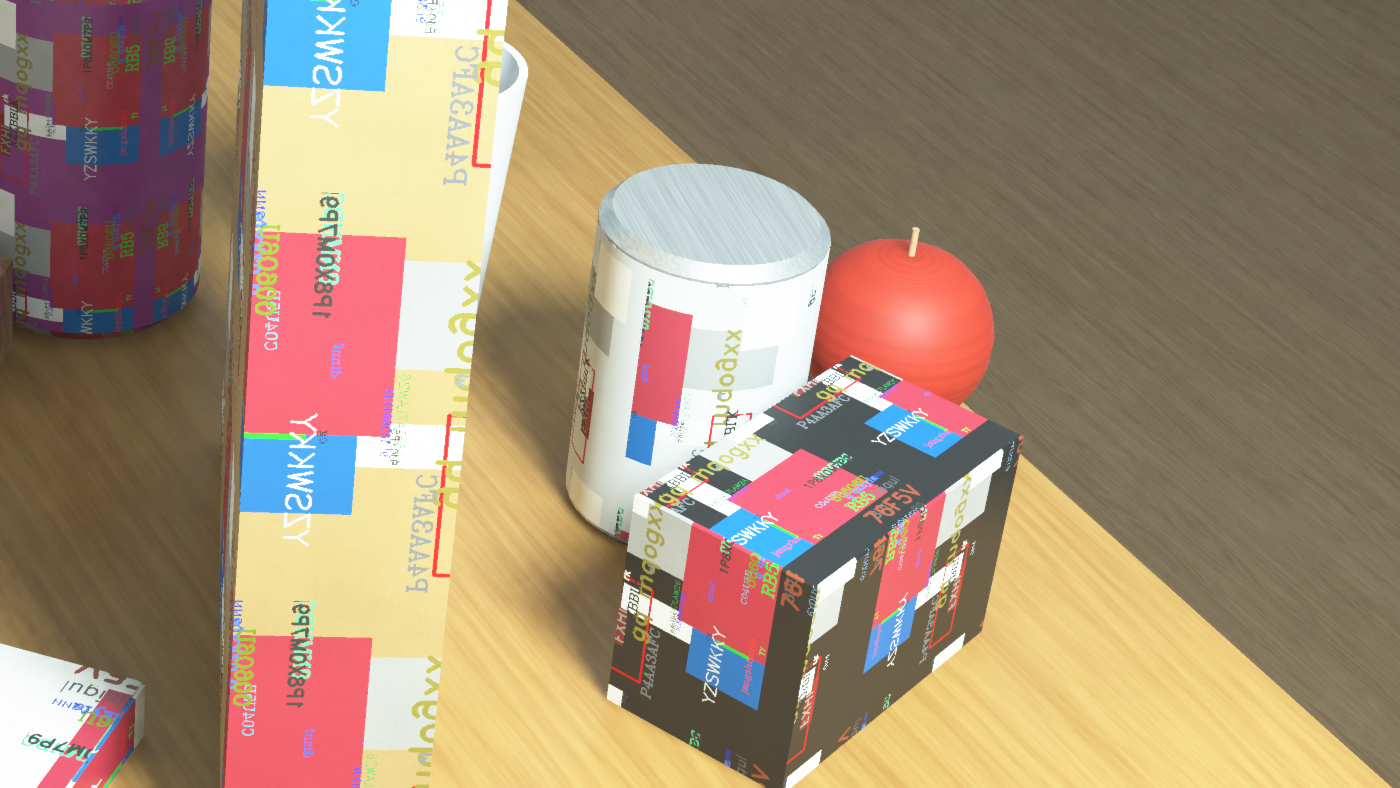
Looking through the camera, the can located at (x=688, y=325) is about 0.936 meters away.
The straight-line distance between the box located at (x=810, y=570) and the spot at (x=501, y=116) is 0.240 meters.
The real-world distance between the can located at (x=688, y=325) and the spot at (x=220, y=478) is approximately 0.167 meters.
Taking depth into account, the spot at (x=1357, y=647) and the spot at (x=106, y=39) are 1.547 meters apart.
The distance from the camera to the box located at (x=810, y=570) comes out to 0.856 meters.
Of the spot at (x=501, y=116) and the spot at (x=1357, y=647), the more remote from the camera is the spot at (x=1357, y=647).
